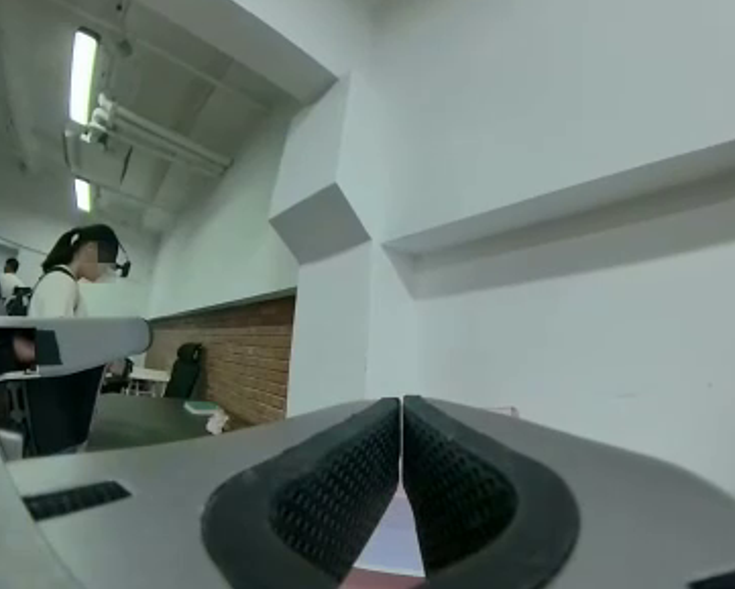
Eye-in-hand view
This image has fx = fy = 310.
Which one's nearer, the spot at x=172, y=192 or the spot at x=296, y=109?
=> the spot at x=296, y=109
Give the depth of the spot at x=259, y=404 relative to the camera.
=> roughly 1.68 m
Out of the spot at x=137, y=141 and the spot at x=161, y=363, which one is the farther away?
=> the spot at x=161, y=363
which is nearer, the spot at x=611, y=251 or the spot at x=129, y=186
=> the spot at x=611, y=251
